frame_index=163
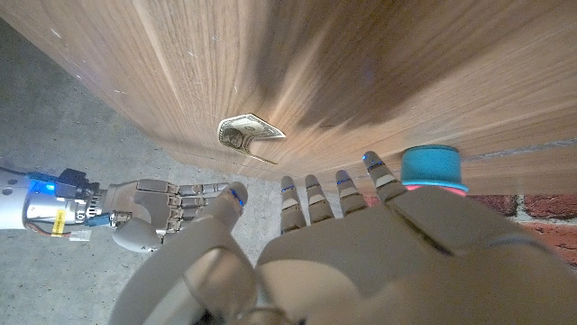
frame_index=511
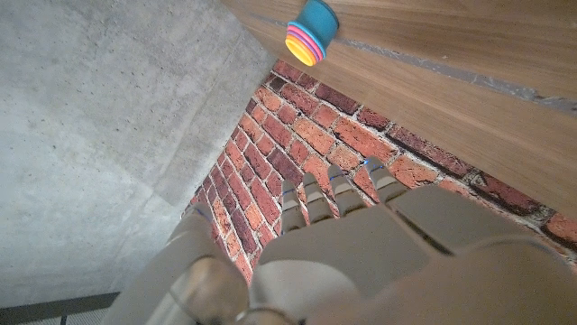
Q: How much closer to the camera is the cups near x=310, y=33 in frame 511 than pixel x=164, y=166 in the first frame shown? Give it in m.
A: 0.450
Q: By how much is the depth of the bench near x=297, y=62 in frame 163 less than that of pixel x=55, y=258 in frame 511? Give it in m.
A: 0.745
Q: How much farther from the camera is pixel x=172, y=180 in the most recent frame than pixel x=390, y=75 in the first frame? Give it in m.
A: 0.842
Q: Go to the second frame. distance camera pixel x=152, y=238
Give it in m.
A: 1.099
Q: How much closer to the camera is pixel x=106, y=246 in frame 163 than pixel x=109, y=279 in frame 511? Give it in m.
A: 0.436
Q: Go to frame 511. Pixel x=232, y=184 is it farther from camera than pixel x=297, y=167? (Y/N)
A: Y
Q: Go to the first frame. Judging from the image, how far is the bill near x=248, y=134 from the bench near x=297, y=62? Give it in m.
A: 0.176
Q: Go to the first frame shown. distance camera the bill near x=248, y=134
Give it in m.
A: 0.306
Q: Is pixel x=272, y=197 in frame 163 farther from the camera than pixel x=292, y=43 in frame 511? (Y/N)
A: Y
